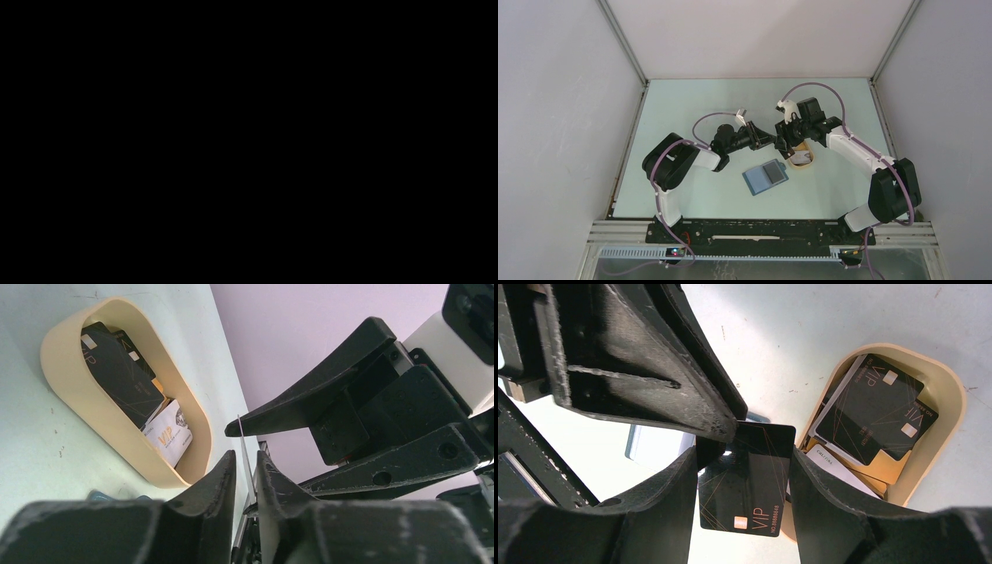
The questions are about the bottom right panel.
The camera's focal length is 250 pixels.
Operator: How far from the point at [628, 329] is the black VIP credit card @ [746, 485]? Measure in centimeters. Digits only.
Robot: 10.0
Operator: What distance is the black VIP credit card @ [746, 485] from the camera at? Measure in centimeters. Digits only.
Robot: 14.8
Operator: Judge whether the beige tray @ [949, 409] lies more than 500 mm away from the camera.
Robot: No
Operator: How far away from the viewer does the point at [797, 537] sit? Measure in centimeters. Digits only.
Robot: 12.1
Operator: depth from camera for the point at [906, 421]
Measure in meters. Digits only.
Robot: 0.212
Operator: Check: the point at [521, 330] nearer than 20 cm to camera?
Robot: Yes
